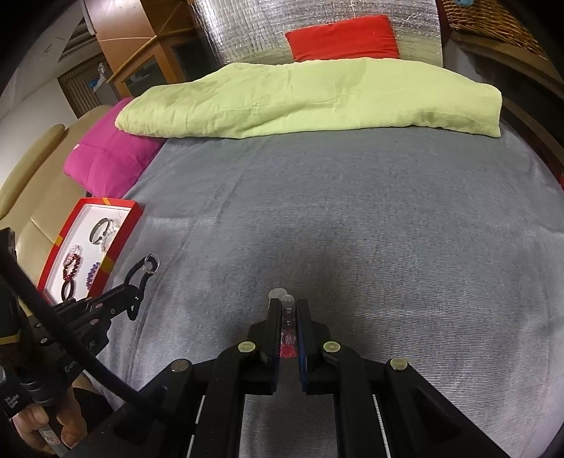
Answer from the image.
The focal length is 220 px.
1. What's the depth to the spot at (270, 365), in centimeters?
6.7 centimeters
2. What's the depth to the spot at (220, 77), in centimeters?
47.3 centimeters
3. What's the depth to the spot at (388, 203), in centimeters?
20.5 centimeters
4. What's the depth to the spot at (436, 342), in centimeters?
12.2 centimeters
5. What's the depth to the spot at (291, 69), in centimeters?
33.0 centimeters
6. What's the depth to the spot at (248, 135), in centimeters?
38.5 centimeters
